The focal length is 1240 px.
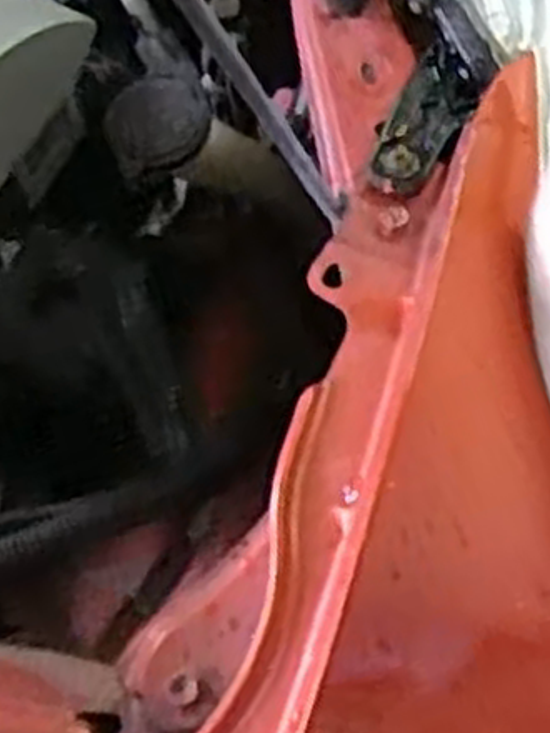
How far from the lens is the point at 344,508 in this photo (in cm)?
43.6

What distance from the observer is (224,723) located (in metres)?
0.41

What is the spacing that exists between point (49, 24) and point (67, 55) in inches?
0.75

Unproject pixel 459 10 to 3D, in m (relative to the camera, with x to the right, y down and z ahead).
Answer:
(0.085, -0.166, 0.559)

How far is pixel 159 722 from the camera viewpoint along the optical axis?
442 millimetres

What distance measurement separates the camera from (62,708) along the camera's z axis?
0.47 m

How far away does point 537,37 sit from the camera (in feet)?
1.80

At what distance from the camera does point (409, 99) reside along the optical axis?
0.54 meters

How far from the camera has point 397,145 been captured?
0.52 metres

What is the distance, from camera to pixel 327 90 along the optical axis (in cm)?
57.1

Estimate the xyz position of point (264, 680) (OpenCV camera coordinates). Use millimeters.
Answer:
(-2, 99, 415)

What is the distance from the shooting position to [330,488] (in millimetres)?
445

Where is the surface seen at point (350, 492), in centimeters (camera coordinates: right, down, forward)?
(2.7, 4.3, 44.3)
